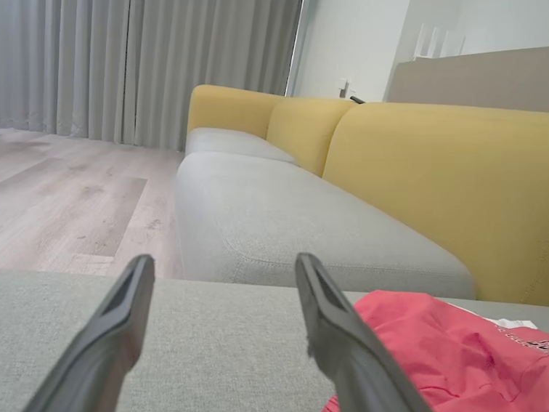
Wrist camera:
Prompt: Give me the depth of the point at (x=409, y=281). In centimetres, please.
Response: 71.7 cm

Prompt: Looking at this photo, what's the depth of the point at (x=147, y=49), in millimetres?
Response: 3263 mm

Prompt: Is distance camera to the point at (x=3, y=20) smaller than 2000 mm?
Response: no

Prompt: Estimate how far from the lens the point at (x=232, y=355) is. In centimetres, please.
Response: 29.4 cm

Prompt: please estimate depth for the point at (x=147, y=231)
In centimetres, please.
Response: 146.4 cm

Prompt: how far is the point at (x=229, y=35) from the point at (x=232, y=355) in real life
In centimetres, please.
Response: 358.5 cm

